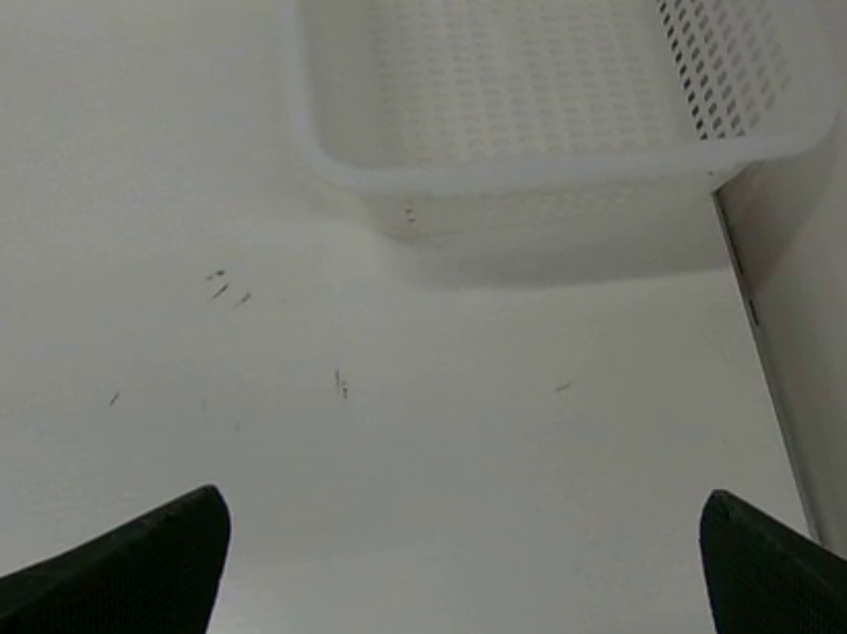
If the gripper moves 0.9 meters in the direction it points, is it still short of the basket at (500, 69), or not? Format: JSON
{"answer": false}
